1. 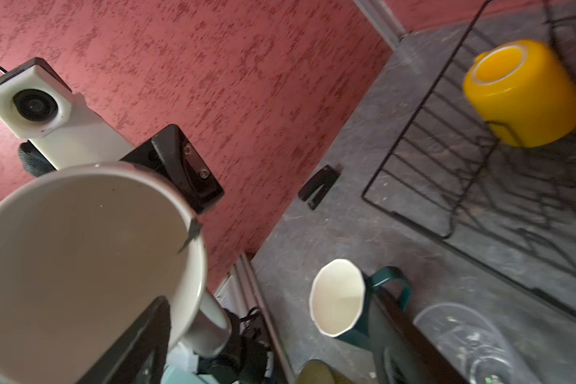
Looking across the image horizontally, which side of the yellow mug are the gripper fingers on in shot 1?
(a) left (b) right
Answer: a
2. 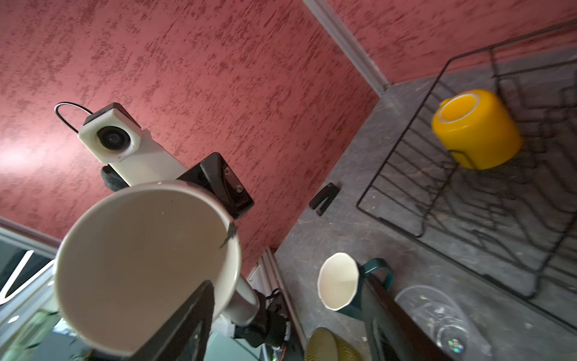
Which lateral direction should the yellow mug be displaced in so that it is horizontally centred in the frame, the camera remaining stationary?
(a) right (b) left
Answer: b
